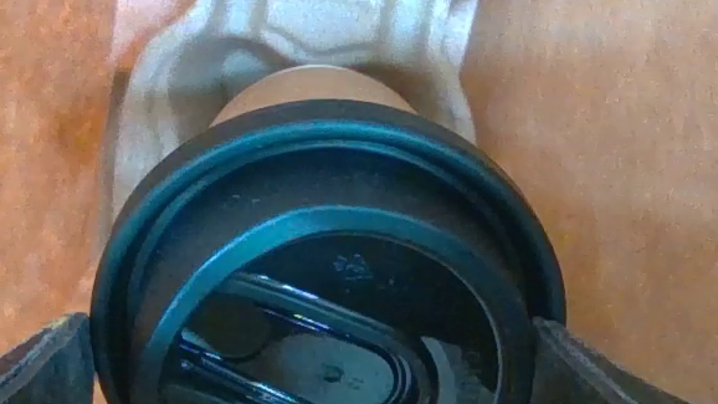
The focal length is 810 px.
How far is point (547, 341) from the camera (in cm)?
13.5
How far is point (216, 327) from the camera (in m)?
0.13
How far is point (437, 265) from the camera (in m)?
0.13
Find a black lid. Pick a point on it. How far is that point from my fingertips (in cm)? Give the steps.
Where the fingertips would meet: pixel (312, 343), depth ≈ 14.9 cm
Black lid: pixel (331, 271), depth ≈ 13.2 cm
Forward = object depth − fingertip depth = 13.2 − 14.9 = -1.7 cm
Right of the fingertips ≈ 0.3 cm
Down from the fingertips ≈ -1.4 cm
Distance = √(forward² + right² + down²) = √((-1.7)² + 0.3² + (-1.4)²) = 2.2 cm
